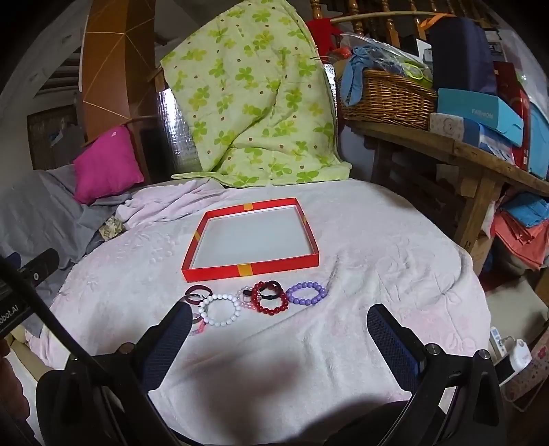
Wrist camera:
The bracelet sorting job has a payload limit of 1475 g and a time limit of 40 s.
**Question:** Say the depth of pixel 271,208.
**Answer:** roughly 23.7 inches

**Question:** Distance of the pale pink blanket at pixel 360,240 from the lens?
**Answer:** roughly 18.0 inches

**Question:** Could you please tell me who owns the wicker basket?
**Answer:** I can't tell from the photo who owns the basket.

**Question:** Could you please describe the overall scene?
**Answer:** Several beaded bracelets lie on a pale sheet beside a red-framed tray with a white base. Behind them hangs a light cloth with a green leafy pattern, with a cushion to the left and a wooden table piled with a basket and boxes to the right. Black gripper fingers show at the bottom of the view.

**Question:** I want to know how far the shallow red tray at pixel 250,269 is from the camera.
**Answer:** roughly 15.0 inches

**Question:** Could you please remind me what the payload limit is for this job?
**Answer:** The payload limit is 1475 g.

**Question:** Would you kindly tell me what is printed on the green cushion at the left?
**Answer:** The cushion is bright pink, not green, and looks plain.

